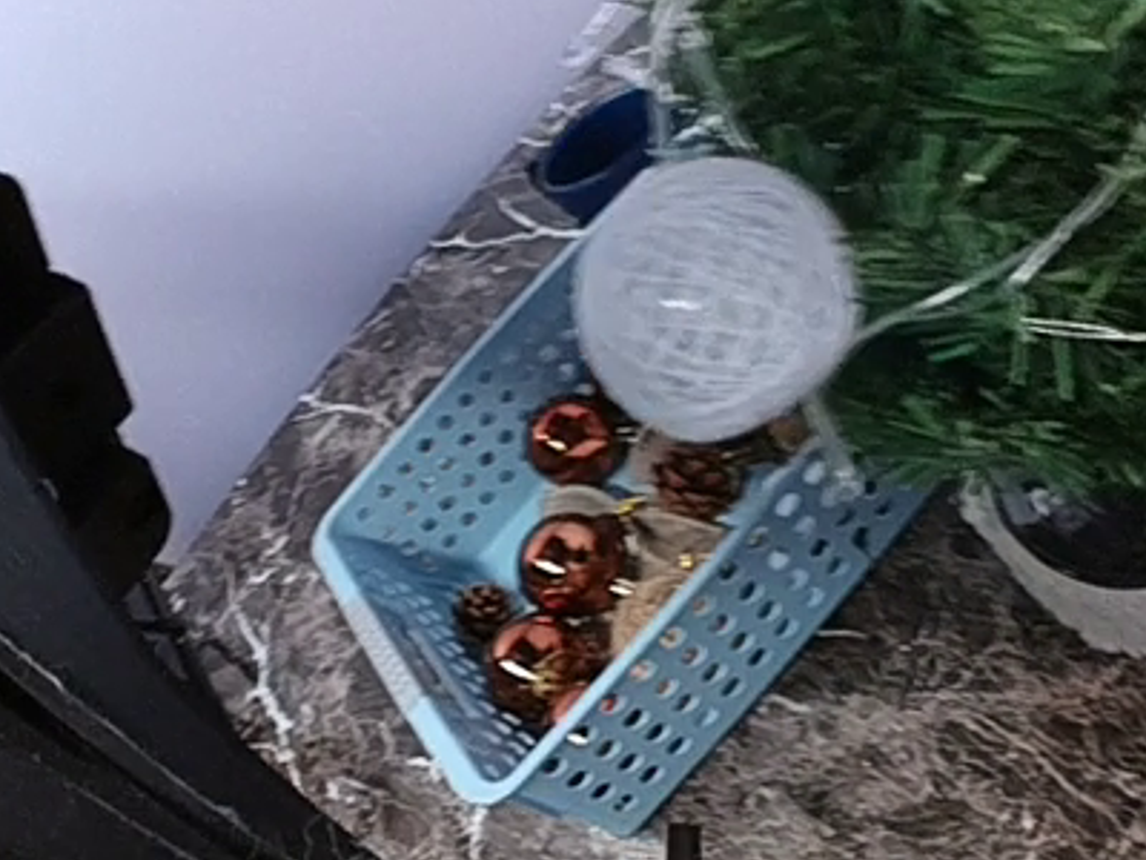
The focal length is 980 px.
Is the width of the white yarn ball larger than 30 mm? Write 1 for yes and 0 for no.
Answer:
1
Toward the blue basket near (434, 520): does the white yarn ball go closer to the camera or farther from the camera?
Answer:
Farther
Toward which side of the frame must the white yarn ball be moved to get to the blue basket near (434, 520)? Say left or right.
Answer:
Left
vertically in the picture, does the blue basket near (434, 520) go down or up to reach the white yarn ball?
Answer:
Up
